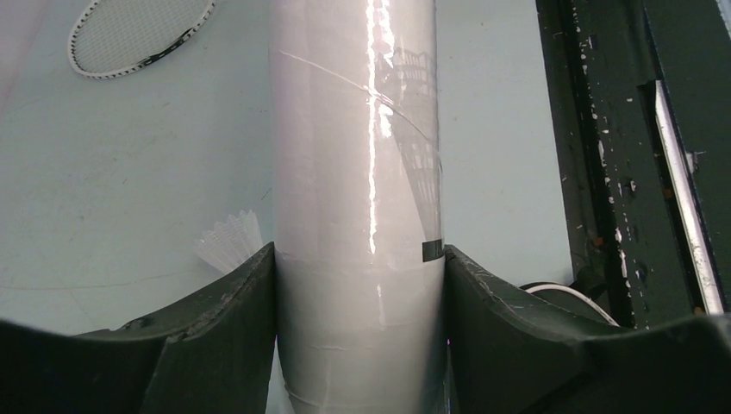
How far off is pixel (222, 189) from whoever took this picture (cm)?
39.0 centimeters.
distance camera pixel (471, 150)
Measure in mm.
345 millimeters.
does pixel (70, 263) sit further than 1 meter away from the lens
No.
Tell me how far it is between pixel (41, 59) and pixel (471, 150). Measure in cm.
62.2 centimeters.
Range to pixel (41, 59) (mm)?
534 millimeters.
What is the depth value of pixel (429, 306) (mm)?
116 millimeters.
